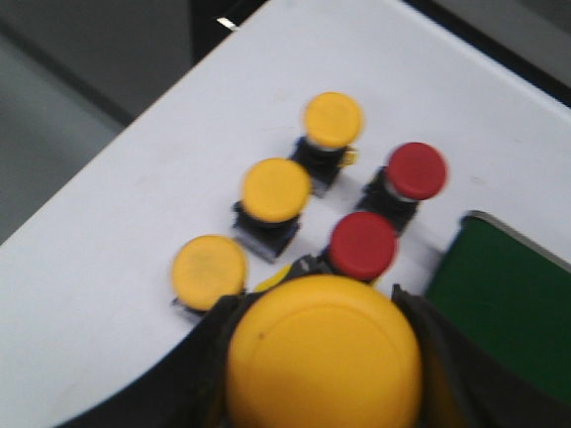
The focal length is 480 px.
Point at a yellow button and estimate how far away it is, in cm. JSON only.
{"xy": [324, 374], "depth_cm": 9.3}
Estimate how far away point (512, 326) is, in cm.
26.2
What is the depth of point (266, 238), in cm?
29.5
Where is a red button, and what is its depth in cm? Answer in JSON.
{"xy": [417, 167], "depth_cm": 28.5}
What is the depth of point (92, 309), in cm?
29.5
